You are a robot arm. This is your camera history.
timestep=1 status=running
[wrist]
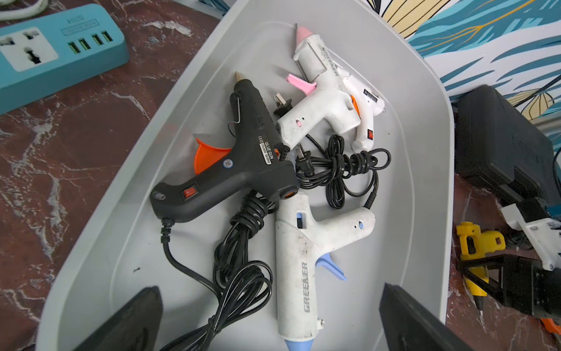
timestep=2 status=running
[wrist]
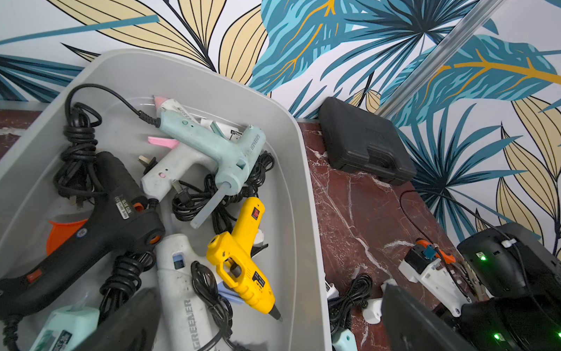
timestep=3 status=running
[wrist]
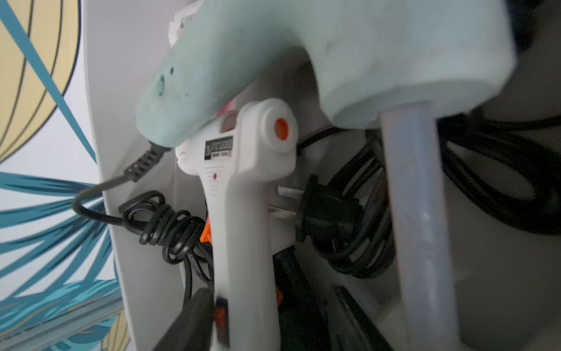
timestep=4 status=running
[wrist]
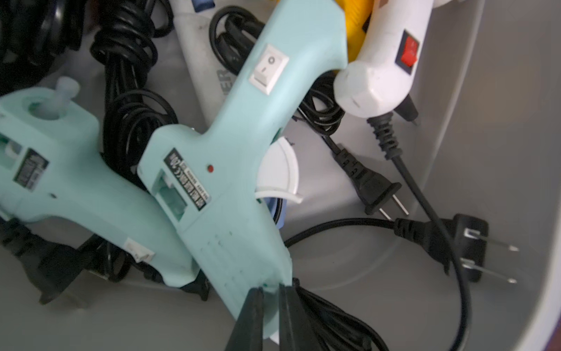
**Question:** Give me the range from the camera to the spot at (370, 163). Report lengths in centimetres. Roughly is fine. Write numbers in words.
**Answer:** seventeen centimetres

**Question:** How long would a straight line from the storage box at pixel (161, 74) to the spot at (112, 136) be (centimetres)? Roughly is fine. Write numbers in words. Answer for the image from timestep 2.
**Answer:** twelve centimetres

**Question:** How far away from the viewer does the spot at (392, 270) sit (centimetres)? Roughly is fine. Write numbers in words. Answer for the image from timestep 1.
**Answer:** thirty-two centimetres

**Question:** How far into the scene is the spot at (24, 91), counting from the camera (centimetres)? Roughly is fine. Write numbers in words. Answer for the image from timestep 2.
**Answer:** thirty-two centimetres

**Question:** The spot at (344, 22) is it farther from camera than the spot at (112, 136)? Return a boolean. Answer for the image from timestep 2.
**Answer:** true

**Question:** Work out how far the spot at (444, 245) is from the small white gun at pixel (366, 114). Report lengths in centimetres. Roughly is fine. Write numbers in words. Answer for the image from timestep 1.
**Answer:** nineteen centimetres

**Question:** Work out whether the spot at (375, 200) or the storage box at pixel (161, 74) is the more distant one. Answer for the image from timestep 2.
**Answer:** the spot at (375, 200)

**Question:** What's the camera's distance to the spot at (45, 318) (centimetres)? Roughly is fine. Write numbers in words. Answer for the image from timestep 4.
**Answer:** twelve centimetres

